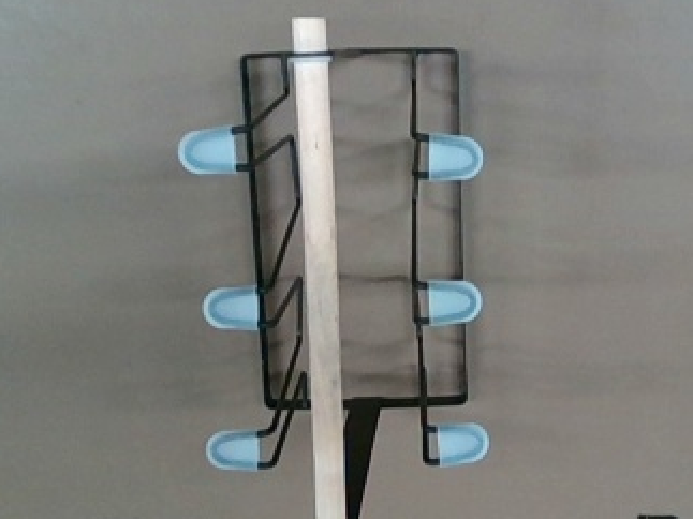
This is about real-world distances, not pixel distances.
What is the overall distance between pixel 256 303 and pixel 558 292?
0.224 m

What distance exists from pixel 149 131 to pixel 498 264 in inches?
9.21

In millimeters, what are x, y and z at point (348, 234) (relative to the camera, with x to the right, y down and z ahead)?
(2, -16, 532)

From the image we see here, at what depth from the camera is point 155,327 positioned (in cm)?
56.3

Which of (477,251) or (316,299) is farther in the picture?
(477,251)

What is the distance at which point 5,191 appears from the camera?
55.1 cm

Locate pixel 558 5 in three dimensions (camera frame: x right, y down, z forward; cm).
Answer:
(12.7, -15.3, 48.1)

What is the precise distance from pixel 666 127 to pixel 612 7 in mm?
81

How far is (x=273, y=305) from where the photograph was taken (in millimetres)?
550

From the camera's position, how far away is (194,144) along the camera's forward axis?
1.221 feet

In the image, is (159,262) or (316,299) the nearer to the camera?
(316,299)

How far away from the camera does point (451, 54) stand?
0.496 metres

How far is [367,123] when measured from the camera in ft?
1.683

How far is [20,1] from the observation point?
520 mm

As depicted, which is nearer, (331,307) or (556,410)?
(331,307)

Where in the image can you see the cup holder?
(346, 277)

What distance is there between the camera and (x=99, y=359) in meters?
0.573

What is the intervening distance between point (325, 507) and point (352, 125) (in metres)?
0.235
